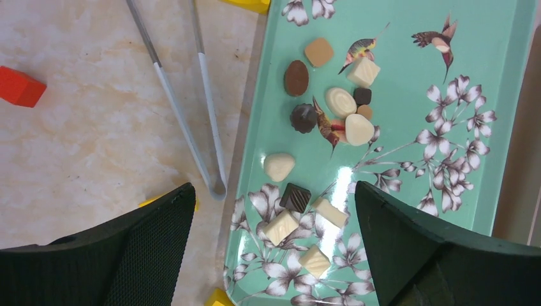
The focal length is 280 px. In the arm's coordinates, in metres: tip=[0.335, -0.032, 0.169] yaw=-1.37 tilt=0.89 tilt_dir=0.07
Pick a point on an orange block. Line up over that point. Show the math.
Orange block: pixel (21, 89)
Where the gripper would land: (252, 172)
Gap right in the image ≈ -0.204 m
Gap up in the image ≈ 0.074 m
Image right, in the arm's axes = (cos(yaw), sin(yaw)) = (cos(-1.37), sin(-1.37)) = (0.199, -0.980)
Image up, in the arm's axes = (-sin(yaw), cos(yaw)) = (0.980, 0.199)
Move = gap right × image right + gap up × image up = -0.204 × (0.199, -0.980) + 0.074 × (0.980, 0.199) = (0.032, 0.215) m
New position = tip + move = (0.335, -0.032) + (0.032, 0.215) = (0.367, 0.183) m
Length of the move = √(0.032² + 0.215²) = 0.217 m
Already lined up (within 0.02 m)? 0.217 ≥ 0.02, so no
